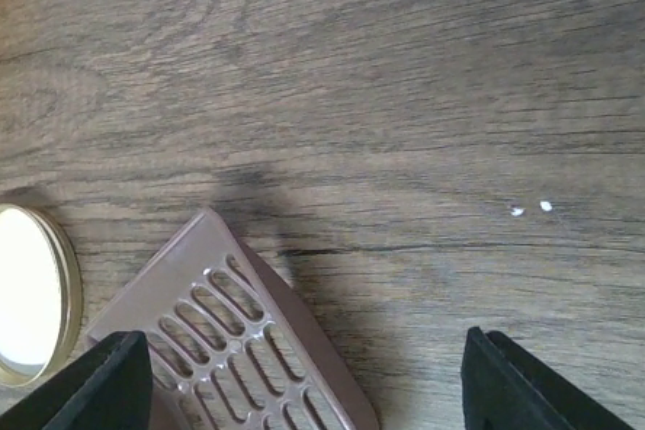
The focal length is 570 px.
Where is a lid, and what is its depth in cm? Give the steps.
Location: (19, 289)
Edge pixels: (11, 204), (26, 384)
Apparent size = √((26 - 11)² + (384 - 204)²) = 181 px
Actual size ≈ 8.7 cm
Depth = focal length · actual size / apparent size = 570 · 8.7 / 181 = 27.4 cm
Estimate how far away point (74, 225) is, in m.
0.26
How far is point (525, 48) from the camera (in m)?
0.16
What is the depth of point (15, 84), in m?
0.28
